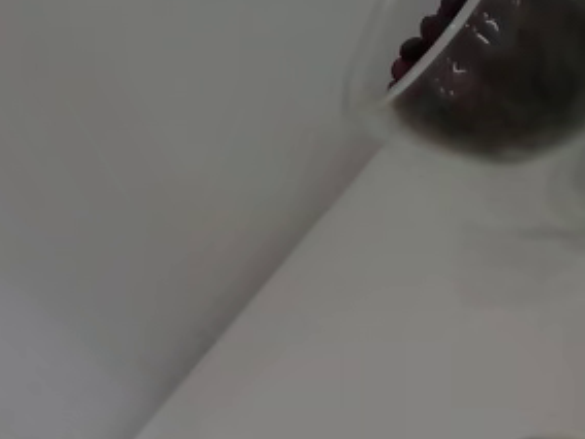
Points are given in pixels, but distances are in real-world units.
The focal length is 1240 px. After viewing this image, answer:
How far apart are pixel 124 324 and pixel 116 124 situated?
0.117 m

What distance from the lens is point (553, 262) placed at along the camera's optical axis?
0.355 metres

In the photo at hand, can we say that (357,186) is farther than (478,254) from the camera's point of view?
Yes

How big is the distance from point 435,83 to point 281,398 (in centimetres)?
21.2

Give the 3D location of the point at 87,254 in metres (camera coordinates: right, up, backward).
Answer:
(-0.102, -0.018, -0.617)

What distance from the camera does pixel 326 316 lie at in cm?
49.7

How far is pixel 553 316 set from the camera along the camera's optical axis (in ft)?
1.112

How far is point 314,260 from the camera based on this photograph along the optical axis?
0.550m

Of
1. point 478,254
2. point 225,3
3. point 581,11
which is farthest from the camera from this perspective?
point 225,3

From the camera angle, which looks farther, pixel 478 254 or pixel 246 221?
pixel 246 221

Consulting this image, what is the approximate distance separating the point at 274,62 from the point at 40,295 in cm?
18.1

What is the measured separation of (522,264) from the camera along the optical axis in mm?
371

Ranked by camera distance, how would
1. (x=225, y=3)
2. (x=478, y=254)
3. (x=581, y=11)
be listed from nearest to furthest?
(x=581, y=11) < (x=478, y=254) < (x=225, y=3)

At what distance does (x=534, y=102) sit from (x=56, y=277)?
1.192 ft

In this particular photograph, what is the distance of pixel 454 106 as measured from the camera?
31.6cm

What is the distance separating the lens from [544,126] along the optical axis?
32.0cm

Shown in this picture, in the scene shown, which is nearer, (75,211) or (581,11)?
(581,11)

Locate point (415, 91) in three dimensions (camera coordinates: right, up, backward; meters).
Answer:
(0.031, 0.032, -0.315)

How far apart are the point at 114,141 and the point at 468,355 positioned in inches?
10.29

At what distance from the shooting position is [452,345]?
383 millimetres

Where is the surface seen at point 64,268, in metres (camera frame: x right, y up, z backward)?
(-0.114, -0.025, -0.622)

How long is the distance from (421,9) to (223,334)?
28.5 cm

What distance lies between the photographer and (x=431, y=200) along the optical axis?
465 millimetres
